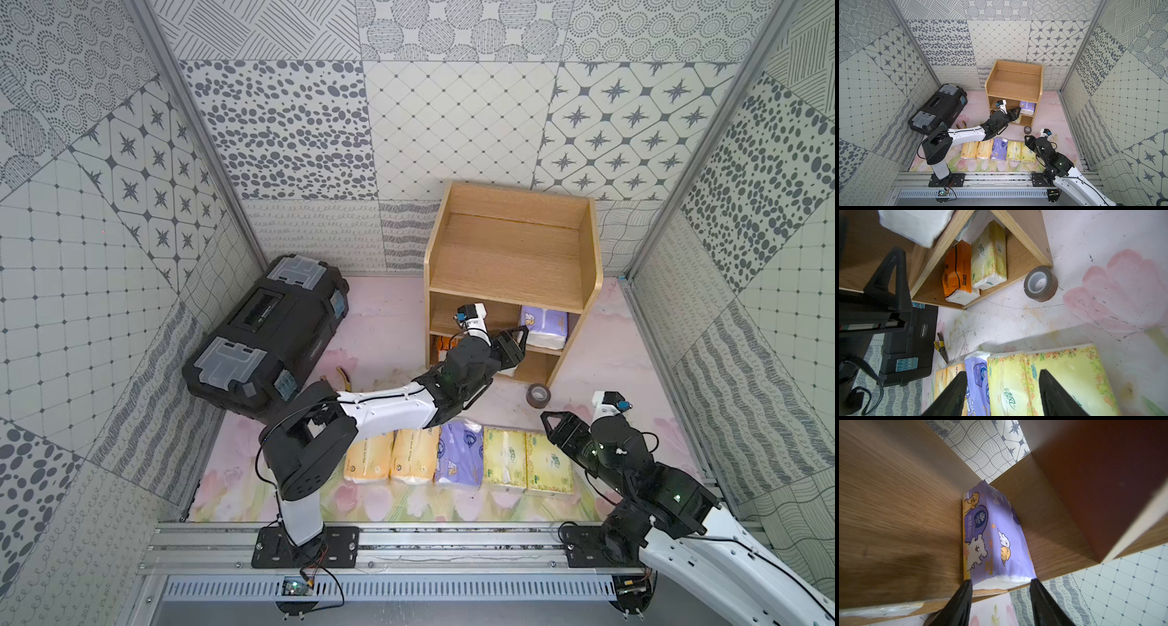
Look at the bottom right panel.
To get the tool pointing straight at the lavender tissue box seen at [995, 536], which way do I go and by how much?
Answer: left by 0.007 m; up by 0.017 m
How far is the lavender tissue box seen at [995, 536] in front of your fingers, counting only the gripper's forward direction?
A. 0.043 m B. 0.091 m
Answer: A. 0.043 m
